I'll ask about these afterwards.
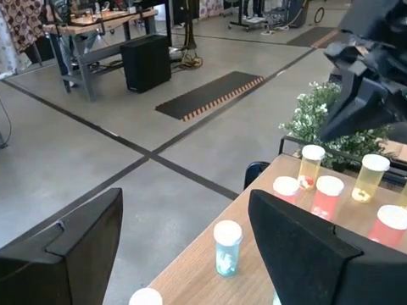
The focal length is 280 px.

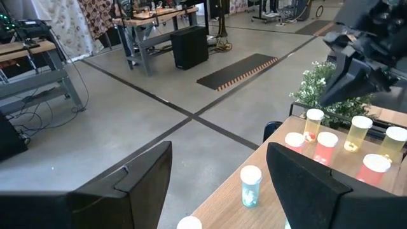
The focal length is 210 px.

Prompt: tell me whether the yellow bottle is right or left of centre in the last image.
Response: Right

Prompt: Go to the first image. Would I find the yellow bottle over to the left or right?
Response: Right

